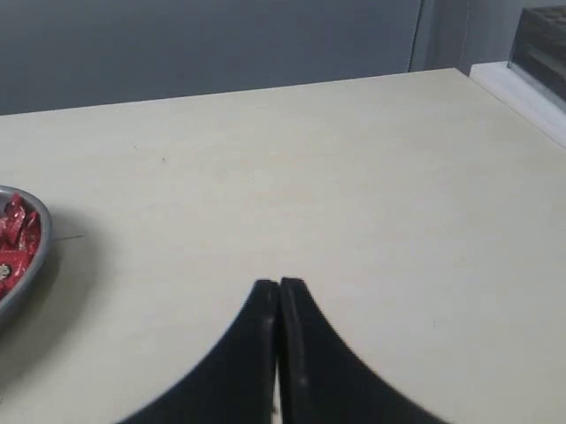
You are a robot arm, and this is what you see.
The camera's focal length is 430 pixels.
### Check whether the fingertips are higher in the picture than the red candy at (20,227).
No.

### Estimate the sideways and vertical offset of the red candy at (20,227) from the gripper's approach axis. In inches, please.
It's 8.5in left and 3.3in down.

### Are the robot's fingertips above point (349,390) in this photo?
Yes.

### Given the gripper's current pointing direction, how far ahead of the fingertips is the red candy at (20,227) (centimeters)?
That'd be 23.9cm.

